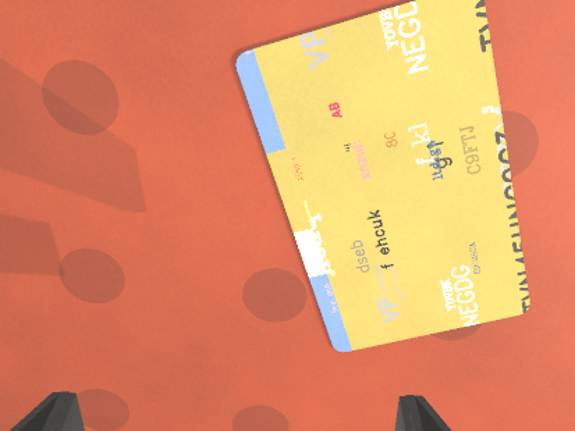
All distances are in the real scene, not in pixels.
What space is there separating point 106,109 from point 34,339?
0.074m

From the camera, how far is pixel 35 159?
0.155 meters

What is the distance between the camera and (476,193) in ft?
0.500

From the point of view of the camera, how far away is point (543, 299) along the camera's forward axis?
166mm

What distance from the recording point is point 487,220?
155mm

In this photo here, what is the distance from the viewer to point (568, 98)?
141 mm

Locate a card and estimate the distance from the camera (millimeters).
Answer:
(394,168), 150 millimeters

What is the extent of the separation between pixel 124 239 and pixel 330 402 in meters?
0.076

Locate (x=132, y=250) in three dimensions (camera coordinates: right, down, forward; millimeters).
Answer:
(-40, 9, 166)

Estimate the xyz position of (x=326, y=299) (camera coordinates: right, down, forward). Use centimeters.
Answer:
(1.0, 2.2, 16.9)

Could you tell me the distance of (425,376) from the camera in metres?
0.180

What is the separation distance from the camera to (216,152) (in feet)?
0.498

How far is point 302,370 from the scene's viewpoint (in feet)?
0.594
